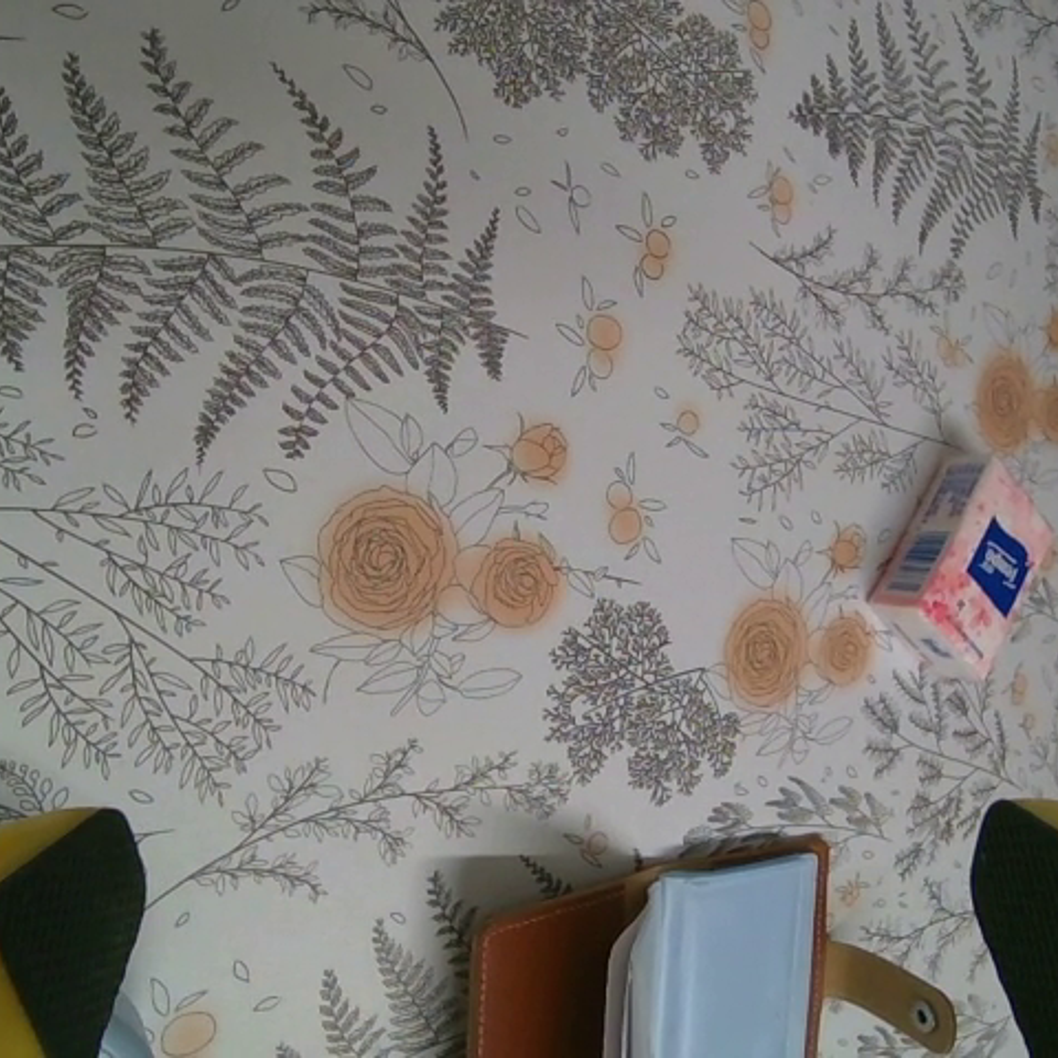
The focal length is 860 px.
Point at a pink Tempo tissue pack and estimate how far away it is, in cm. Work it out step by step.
Position in the image: (955, 583)
Edge pixels: (919, 652), (1013, 479)
Size in pixels = √((1013 − 919)² + (652 − 479)²) = 197 px
True size ≈ 7.7 cm
Distance = focal length × true size / size in pixels = 860 × 7.7 / 197 = 33.6 cm
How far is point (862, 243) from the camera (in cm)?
32.7
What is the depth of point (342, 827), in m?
0.233
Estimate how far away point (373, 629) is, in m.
0.235
